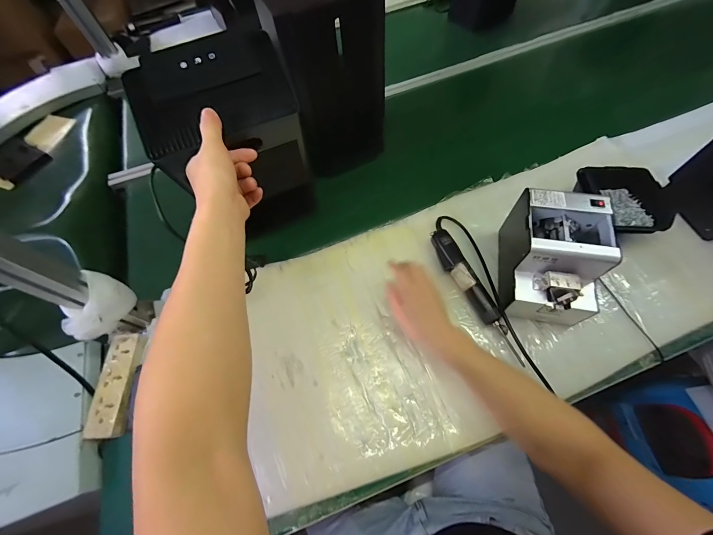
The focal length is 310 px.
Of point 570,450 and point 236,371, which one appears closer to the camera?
point 236,371

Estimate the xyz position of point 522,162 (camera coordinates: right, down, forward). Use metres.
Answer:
(0.949, -0.601, 1.762)

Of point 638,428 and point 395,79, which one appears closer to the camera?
point 638,428

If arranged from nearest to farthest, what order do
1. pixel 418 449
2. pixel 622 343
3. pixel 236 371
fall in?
pixel 236 371, pixel 418 449, pixel 622 343

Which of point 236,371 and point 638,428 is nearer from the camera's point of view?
point 236,371

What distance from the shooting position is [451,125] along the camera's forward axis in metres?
1.81

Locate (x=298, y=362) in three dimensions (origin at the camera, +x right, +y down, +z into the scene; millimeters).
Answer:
(-103, 169, 546)

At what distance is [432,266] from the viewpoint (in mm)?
587

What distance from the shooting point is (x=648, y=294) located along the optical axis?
21.83 inches

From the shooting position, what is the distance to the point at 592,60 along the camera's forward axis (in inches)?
50.38

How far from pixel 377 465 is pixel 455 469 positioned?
21.6 cm

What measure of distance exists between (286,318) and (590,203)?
21.53 inches

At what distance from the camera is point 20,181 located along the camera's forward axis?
2.796ft

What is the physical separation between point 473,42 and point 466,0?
13.1cm

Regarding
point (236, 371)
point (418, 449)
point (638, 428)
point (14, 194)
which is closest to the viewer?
point (236, 371)

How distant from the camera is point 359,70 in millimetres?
609

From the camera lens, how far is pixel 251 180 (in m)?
0.39

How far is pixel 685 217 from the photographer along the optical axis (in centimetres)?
60.3

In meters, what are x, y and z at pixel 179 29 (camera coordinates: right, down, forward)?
(-0.662, -0.891, 1.150)

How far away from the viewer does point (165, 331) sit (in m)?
0.24

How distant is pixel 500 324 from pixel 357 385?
267 millimetres

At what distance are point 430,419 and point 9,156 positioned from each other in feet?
4.32

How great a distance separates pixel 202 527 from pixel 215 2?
144.9 cm
